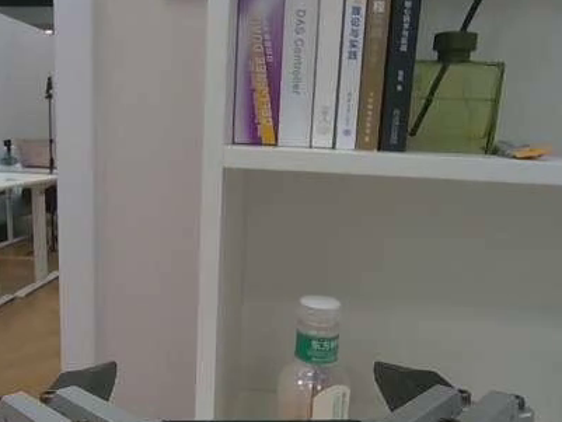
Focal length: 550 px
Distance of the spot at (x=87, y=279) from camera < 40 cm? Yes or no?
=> no
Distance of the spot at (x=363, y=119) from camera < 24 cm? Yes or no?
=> no
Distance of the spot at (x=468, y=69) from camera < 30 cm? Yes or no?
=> no
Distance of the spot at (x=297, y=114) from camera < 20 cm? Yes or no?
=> no
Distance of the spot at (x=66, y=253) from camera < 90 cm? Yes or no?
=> yes
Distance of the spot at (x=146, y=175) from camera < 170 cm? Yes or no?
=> yes
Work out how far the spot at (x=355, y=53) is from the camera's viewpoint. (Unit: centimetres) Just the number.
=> 51.0
